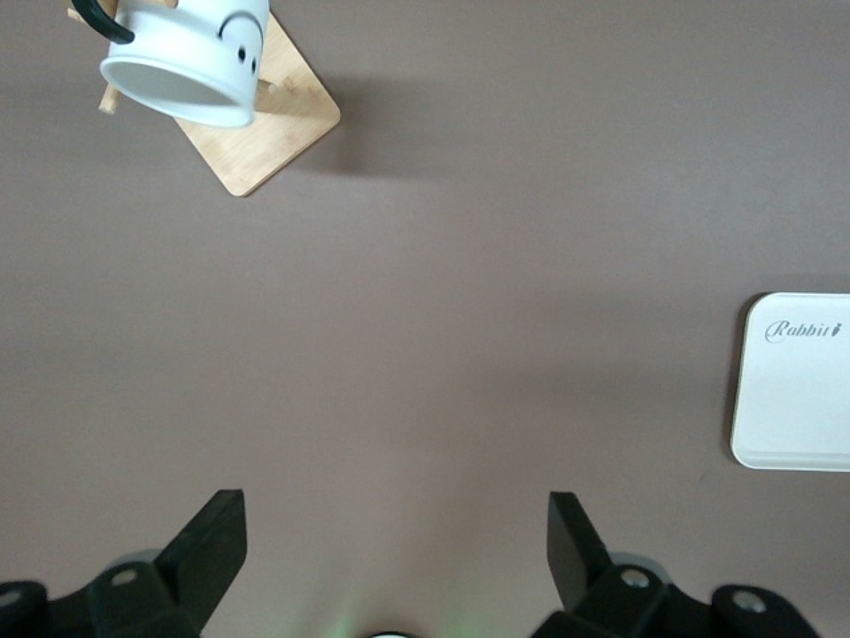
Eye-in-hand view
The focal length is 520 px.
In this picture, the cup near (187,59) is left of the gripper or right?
Left, no doubt.
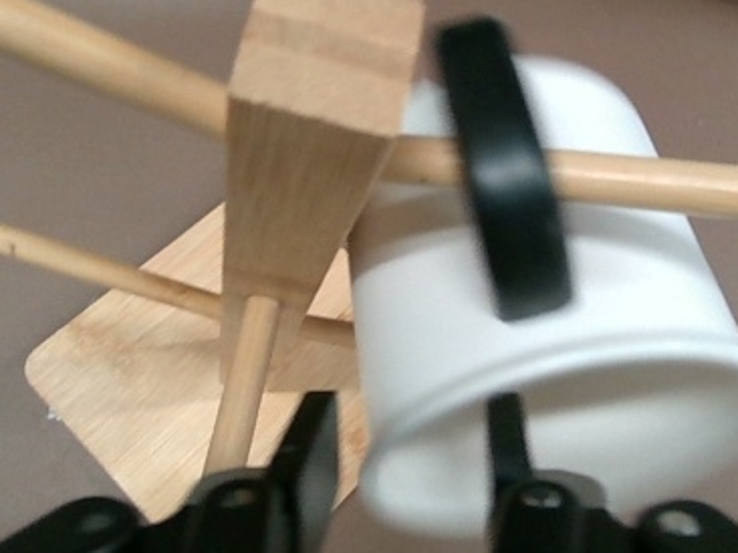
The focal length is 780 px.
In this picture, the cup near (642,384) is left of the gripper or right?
Right, no doubt.
